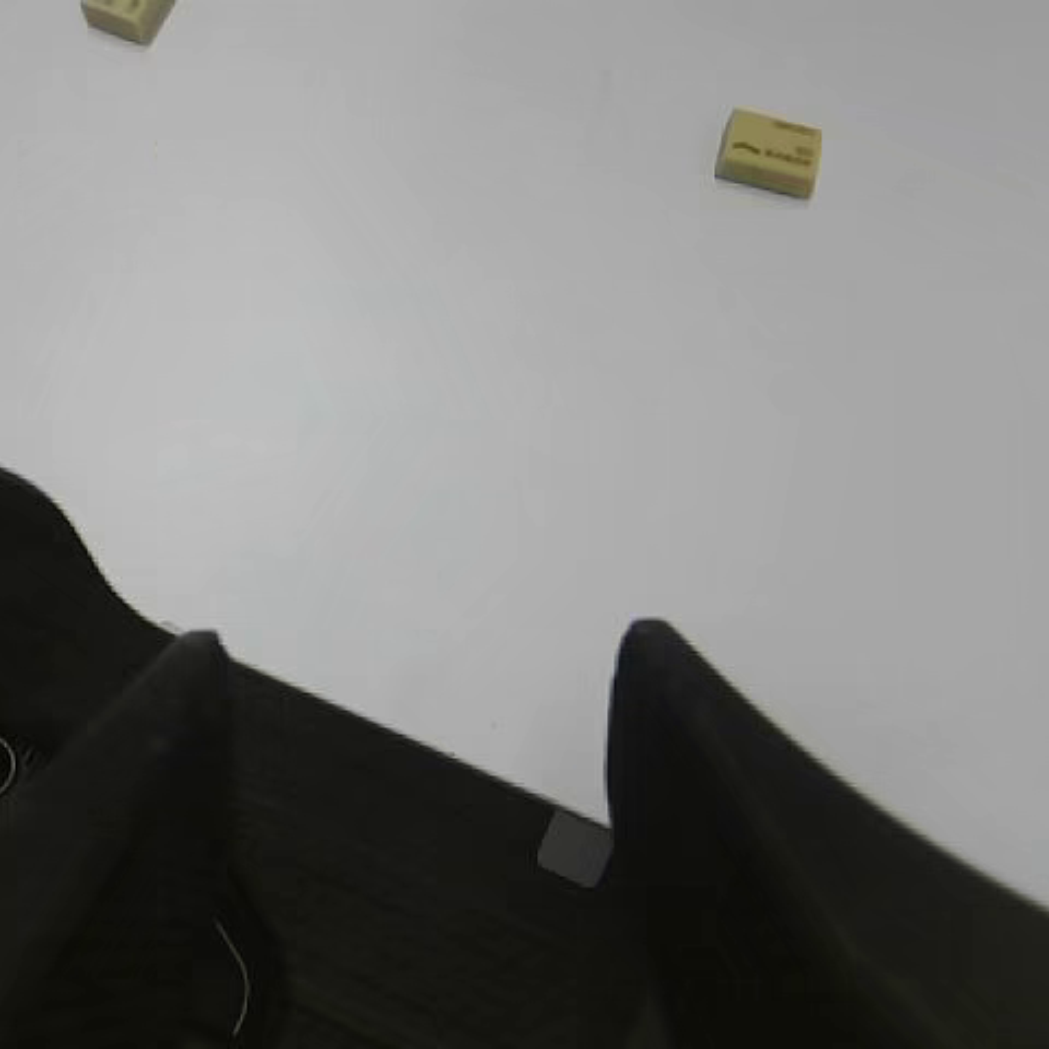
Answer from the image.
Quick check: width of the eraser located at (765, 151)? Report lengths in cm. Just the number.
3.3
